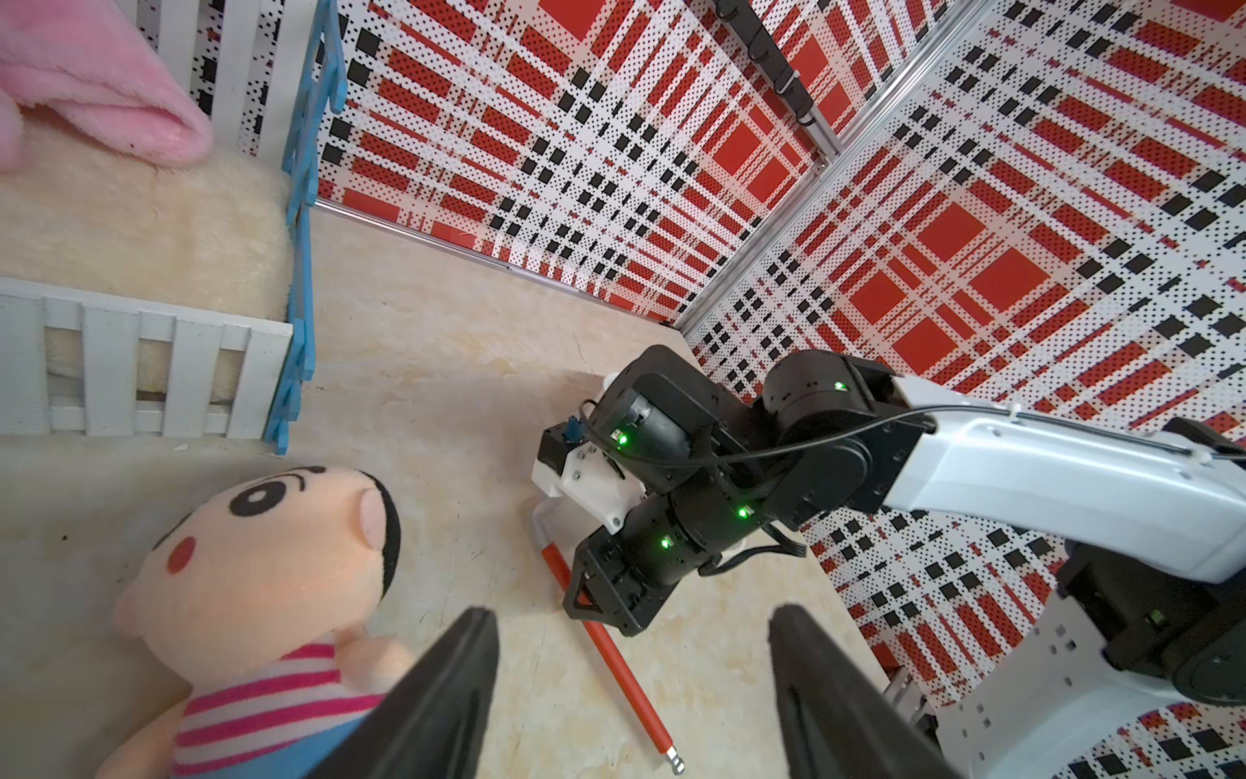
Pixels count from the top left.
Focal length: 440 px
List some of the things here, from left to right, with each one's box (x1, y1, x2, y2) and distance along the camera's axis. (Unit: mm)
- pink plush toy: [97, 466, 414, 779]; 190 mm
- blue toy fence: [263, 0, 347, 454]; 284 mm
- red stick: [541, 543, 673, 756]; 365 mm

